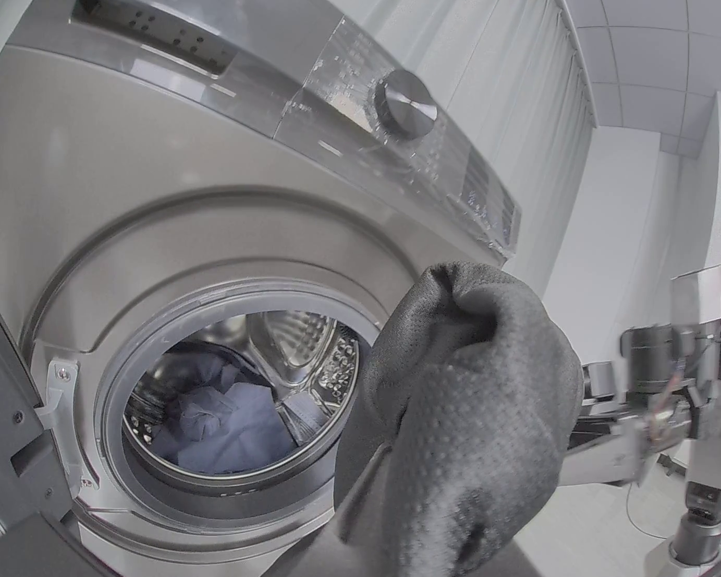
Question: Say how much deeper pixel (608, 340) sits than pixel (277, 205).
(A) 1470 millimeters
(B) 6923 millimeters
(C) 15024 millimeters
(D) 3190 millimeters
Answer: A

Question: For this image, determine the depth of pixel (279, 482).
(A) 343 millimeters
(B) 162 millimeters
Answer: A

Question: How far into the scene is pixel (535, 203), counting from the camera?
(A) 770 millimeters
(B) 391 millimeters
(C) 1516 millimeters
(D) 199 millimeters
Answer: C

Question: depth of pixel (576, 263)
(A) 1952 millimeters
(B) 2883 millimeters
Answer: A

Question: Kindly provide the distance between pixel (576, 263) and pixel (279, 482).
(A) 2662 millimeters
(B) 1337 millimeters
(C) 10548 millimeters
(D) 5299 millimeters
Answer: A

